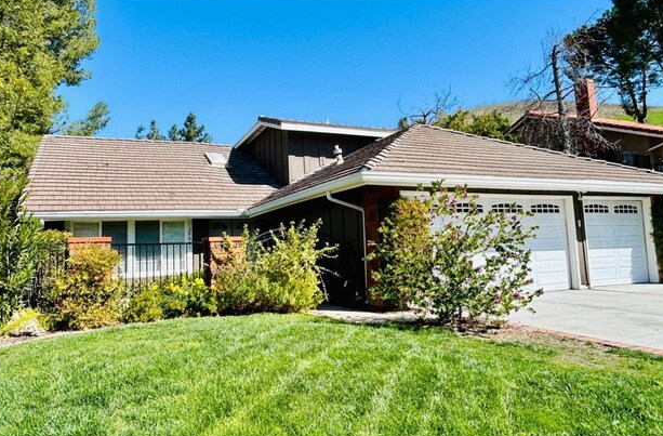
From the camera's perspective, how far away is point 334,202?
10065 mm

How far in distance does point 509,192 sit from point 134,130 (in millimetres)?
35445

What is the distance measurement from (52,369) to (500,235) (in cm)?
603

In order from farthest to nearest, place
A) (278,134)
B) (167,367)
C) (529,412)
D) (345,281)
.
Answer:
(278,134)
(345,281)
(167,367)
(529,412)

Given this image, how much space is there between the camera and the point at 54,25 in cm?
2197

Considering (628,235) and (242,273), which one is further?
(628,235)

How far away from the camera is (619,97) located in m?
37.4

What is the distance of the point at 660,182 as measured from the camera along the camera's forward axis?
11794mm

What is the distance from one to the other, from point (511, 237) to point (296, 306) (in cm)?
422

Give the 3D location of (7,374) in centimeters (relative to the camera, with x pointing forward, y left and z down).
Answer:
(436, 349, 169)

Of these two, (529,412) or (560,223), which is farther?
(560,223)

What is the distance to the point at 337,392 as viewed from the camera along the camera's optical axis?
353cm

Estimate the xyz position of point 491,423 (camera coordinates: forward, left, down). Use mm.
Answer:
(2919, -1149, 1476)

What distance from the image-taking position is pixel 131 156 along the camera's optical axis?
15.3 m

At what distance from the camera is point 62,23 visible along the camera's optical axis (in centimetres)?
2231

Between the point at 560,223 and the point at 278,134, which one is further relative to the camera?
the point at 278,134

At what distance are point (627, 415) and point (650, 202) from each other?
11866 mm

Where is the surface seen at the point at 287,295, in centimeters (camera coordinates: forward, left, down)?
(804, 88, 154)

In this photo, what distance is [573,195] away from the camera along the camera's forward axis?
36.7 ft

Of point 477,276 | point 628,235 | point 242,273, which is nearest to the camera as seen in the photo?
point 477,276

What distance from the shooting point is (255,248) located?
8584 mm

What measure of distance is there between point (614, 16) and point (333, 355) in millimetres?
41527

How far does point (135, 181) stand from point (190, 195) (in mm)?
2000
